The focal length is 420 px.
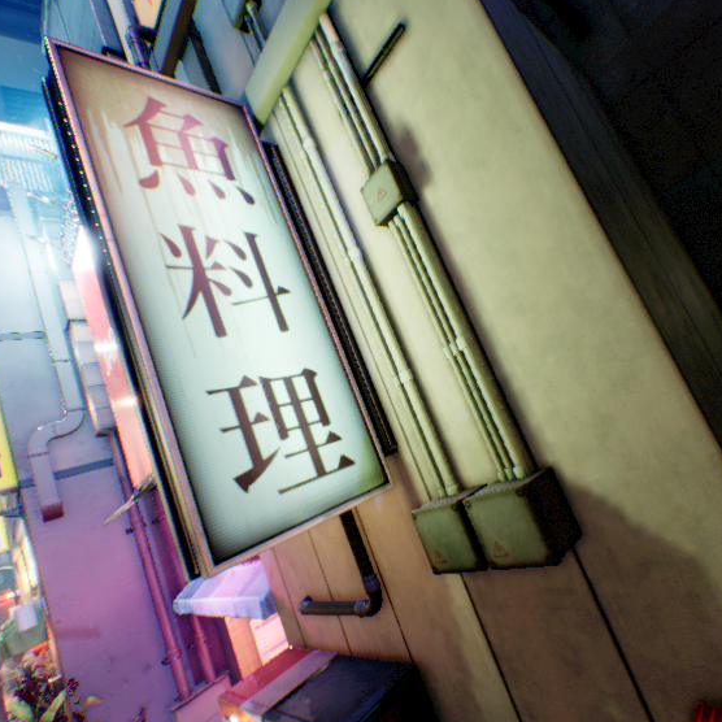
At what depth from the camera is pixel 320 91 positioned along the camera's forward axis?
3424 millimetres

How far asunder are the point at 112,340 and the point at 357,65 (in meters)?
6.94

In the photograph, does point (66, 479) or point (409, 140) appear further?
point (66, 479)

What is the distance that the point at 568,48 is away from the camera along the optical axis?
4.35 metres

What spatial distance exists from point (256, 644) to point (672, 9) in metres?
11.1

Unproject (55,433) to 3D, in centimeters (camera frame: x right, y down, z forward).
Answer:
(-593, 143, 834)

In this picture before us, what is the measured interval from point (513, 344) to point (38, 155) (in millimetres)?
26724

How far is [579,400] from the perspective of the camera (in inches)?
87.0

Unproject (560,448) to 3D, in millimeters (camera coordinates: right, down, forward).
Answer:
(1151, 507, 2313)

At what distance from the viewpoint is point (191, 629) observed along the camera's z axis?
27.4 feet

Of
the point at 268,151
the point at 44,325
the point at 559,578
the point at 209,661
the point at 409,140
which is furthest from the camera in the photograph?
the point at 44,325

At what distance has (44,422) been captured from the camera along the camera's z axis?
27.8ft

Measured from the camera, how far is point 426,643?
10.8 feet

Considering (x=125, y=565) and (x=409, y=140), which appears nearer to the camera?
(x=409, y=140)

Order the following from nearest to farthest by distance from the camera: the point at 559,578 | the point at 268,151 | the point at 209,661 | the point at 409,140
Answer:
1. the point at 559,578
2. the point at 409,140
3. the point at 268,151
4. the point at 209,661

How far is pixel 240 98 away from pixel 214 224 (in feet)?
6.83

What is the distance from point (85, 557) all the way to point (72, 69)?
27.0 feet

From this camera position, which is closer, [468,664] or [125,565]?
[468,664]

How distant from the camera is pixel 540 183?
7.36 ft

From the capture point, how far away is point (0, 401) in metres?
8.51

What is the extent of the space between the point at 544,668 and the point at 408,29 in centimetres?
420

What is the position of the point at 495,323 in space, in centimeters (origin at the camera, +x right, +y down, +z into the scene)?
(83, -22, 253)

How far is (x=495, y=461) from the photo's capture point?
255cm
